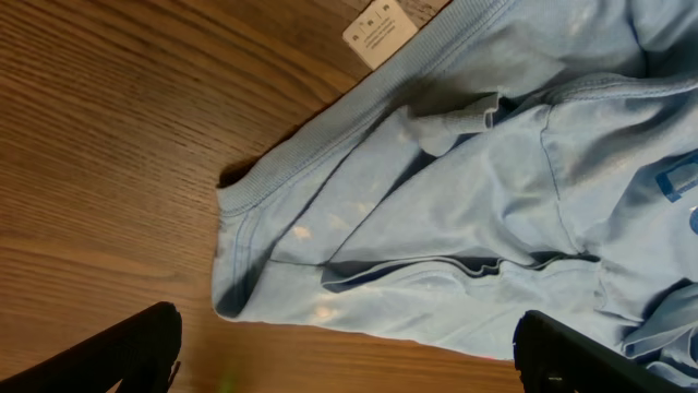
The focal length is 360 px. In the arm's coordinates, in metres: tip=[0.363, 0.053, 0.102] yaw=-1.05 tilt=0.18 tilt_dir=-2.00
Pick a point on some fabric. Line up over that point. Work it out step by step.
Fabric: pixel (476, 198)
Where the gripper would land: (327, 143)
Gap right in the image ≈ 0.088 m
Gap up in the image ≈ -0.038 m
Image right, in the arm's axes = (cos(yaw), sin(yaw)) = (cos(-1.05), sin(-1.05)) = (0.498, -0.867)
Image up, in the arm's axes = (-sin(yaw), cos(yaw)) = (0.867, 0.498)
Move = gap right × image right + gap up × image up = 0.088 × (0.498, -0.867) + (-0.038) × (0.867, 0.498) = (0.011, -0.095) m
New position = tip + move = (0.363, 0.053) + (0.011, -0.095) = (0.374, -0.042) m
Length of the move = √(0.011² + (-0.095)²) = 0.096 m
Lined up before the move (within 0.02 m)? 0.096 ≥ 0.02, so no
